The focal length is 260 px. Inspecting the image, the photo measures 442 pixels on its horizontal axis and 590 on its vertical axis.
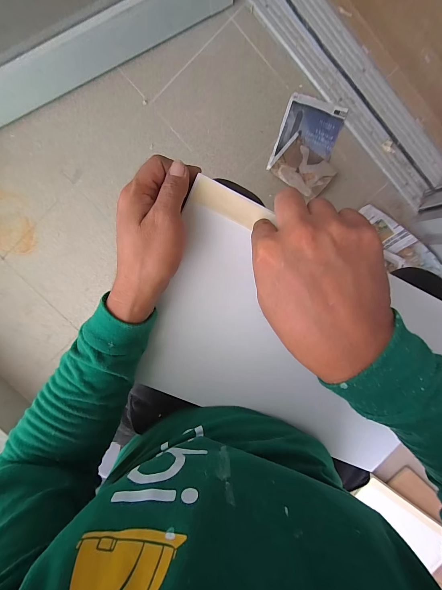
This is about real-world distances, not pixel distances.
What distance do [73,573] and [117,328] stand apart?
0.155 meters

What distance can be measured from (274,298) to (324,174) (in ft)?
2.235

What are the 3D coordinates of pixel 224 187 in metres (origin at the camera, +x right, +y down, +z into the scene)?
(0.004, -0.106, 0.260)

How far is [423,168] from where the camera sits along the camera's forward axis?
0.722 metres

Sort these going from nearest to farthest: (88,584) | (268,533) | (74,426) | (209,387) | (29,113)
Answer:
(88,584) → (268,533) → (74,426) → (209,387) → (29,113)

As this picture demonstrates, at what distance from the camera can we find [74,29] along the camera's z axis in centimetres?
56.8

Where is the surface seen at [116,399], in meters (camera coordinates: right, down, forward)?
(-0.112, 0.112, 0.280)

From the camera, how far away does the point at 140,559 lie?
0.160 metres

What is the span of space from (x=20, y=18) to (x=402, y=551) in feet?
3.947

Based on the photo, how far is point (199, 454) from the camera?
24.8 cm

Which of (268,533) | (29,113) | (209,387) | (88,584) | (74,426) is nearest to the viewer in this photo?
(88,584)

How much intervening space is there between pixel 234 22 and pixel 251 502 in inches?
39.45

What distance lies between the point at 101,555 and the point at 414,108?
40.85 inches

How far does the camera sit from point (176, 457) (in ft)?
0.790

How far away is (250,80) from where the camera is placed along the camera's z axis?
0.700 metres

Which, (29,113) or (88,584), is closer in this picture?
(88,584)

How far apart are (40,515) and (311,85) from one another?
3.193 ft

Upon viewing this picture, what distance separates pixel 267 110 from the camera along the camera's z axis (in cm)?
71.4

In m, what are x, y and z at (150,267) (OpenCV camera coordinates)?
(-0.059, -0.023, 0.222)

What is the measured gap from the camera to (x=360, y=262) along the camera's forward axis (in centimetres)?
16.3

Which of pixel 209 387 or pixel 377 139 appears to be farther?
pixel 377 139

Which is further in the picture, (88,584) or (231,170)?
(231,170)

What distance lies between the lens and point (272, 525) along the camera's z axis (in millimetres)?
204
